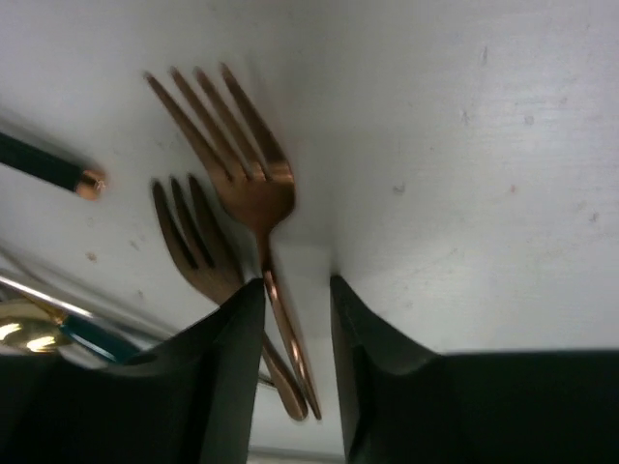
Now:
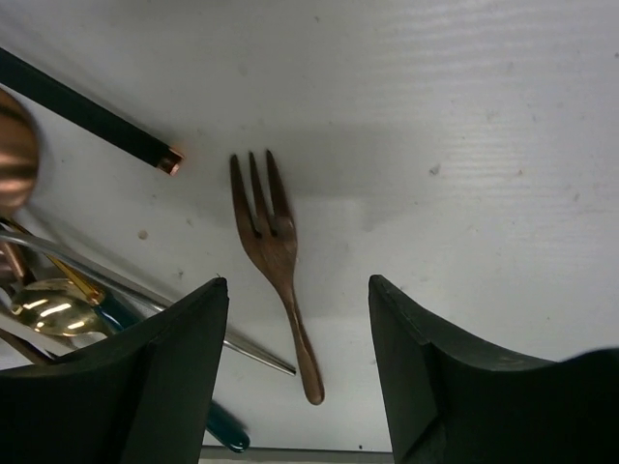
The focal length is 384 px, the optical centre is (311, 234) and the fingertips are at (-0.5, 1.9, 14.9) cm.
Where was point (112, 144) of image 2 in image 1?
[20, 170]
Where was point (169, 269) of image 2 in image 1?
[127, 289]
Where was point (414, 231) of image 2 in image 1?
[384, 254]
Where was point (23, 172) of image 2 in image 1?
out of view
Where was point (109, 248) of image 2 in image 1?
[62, 270]
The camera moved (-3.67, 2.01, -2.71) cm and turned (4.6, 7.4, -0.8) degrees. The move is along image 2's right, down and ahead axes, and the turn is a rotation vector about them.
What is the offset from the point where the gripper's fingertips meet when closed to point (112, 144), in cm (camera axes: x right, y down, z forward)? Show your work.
In image 1: (20, 170)
Lens distortion: small
Without the rotation = (20, 170) rotated by (-4.6, -7.4, 0.8) degrees = (-62, 191)
Disparity in x = -62 − 112 = -174 px
Pixels from centre = -62 − 311 = -373 px
Depth = (focal length × move right − pixels from centre × move ahead) / disparity = (384 × (-3.67) − (-373) × (-2.71)) / (-174) = (-1409.28 − 1010.83) / (-174) = -2420.11 / (-174) = 13.9 cm
Right of the camera = (x − centre x) × depth / focal length = (112 − 311) × 13.9 / 384 = -7.2 cm
Down from the camera = (y − centre y) × depth / focal length = (144 − 234) × 13.9 / 384 = -3.3 cm
From the fingertips = (right, down, depth) − fingertips = (-7.2, -3.3, 13.9) − (-0.5, 1.9, 14.9) = (-6.7, -5.2, -1.0) cm
Would the fingertips close on that exact spot? no
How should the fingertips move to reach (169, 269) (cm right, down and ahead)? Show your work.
In image 1: (127, 289)
Lens distortion: small
Without the rotation = (127, 289) rotated by (-4.6, -7.4, 0.8) degrees = (57, 323)
Disparity in x = 57 − 169 = -112 px
Pixels from centre = 57 − 311 = -254 px
Depth = (focal length × move right − pixels from centre × move ahead) / disparity = (384 × (-3.67) − (-254) × (-2.71)) / (-112) = (-1409.28 − 688.34) / (-112) = -2097.62 / (-112) = 18.7 cm
Right of the camera = (x − centre x) × depth / focal length = (169 − 311) × 18.7 / 384 = -6.9 cm
Down from the camera = (y − centre y) × depth / focal length = (269 − 234) × 18.7 / 384 = 1.7 cm
From the fingertips = (right, down, depth) − fingertips = (-6.9, 1.7, 18.7) − (-0.5, 1.9, 14.9) = (-6.4, -0.2, 3.8) cm
Would the fingertips close on that exact spot? no
